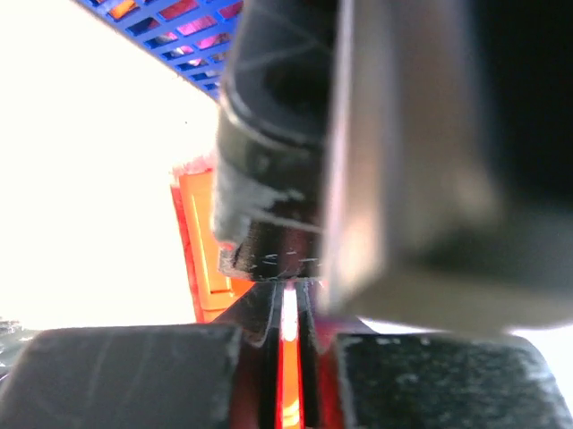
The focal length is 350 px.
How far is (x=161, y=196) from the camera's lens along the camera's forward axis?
0.987 ft

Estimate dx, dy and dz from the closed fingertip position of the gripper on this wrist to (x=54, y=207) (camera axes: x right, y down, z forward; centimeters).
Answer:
(-15.8, -2.6, 8.2)

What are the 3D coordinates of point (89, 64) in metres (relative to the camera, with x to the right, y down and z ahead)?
(-0.145, -0.110, 0.246)

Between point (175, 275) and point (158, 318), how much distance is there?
39 millimetres

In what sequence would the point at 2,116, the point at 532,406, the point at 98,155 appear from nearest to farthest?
the point at 532,406
the point at 2,116
the point at 98,155

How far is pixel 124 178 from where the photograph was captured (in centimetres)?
27.2

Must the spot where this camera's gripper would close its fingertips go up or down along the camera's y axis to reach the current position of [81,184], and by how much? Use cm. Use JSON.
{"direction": "up", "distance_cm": 4.3}

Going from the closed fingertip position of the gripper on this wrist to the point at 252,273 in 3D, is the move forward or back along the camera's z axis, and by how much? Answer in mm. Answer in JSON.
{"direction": "back", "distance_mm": 60}

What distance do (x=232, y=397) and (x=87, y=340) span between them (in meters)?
0.015

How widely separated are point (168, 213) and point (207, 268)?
2.33 inches

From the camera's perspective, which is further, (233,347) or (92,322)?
(92,322)

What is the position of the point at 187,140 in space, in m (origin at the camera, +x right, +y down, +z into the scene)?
(-0.097, -0.072, 0.321)

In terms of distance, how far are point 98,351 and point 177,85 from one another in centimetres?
31.8

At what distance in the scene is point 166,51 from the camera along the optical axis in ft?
0.884

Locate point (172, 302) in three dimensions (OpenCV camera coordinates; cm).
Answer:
(-10.8, 7.4, 31.4)

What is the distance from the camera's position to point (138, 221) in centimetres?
28.4

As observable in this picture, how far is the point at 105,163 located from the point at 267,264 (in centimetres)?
22.8

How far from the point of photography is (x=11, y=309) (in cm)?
21.4

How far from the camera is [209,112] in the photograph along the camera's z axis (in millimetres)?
341

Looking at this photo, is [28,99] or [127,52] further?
[127,52]

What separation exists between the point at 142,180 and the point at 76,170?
5.1 cm

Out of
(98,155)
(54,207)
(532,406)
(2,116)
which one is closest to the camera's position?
(532,406)

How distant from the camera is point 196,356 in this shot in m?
0.032

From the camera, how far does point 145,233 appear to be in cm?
28.9

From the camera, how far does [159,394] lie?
3.0cm

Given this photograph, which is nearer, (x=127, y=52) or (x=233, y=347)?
(x=233, y=347)

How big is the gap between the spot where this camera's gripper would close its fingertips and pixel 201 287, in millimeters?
184
